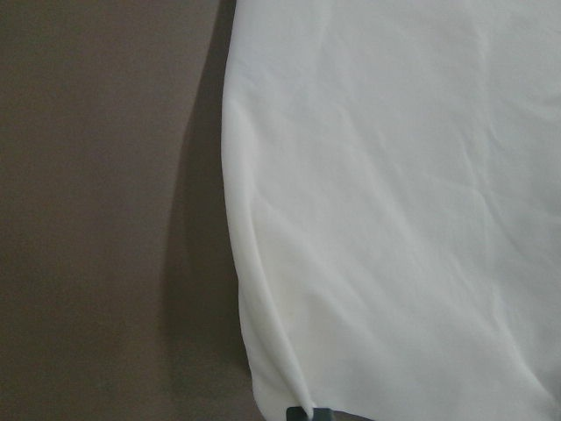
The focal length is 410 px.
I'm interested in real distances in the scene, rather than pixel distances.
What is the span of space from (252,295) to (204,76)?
0.357 feet

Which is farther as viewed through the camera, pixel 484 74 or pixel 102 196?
pixel 484 74

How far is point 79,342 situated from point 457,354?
0.664 feet

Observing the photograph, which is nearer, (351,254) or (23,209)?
(23,209)

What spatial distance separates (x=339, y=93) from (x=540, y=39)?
0.705 feet

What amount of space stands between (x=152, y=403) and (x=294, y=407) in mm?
60

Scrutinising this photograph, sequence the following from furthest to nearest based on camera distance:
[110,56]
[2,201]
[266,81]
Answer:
[266,81]
[110,56]
[2,201]

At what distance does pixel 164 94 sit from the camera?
0.19m

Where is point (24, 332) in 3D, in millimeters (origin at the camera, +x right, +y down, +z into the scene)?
(-97, 45, 153)

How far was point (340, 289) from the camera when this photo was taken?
0.21m

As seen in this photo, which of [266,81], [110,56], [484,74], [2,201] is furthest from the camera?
[484,74]

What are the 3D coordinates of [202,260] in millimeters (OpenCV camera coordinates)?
(-36, 22, 186)

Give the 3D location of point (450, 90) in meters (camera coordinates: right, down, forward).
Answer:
(0.114, -0.082, 0.274)

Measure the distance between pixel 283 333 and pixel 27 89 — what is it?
0.15 m

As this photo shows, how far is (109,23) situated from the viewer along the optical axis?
7.31 inches

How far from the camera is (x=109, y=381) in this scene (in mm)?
163

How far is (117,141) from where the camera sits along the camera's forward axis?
0.18 metres

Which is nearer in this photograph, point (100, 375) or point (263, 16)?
point (100, 375)

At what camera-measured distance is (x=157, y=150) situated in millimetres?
186

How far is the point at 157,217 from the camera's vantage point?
0.18 m

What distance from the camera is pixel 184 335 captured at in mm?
178

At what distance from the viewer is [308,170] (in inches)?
8.54
